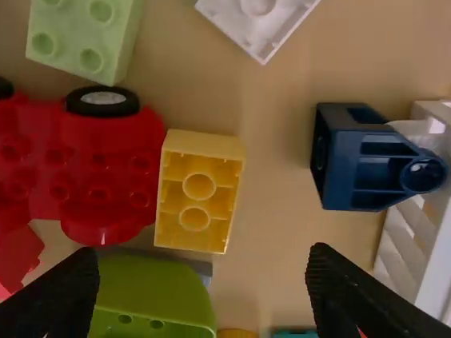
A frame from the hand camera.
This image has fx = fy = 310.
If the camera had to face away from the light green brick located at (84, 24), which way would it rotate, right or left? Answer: right
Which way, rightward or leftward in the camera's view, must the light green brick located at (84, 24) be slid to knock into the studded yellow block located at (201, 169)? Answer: rightward
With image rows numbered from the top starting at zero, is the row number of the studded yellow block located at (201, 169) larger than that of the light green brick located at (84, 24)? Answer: yes
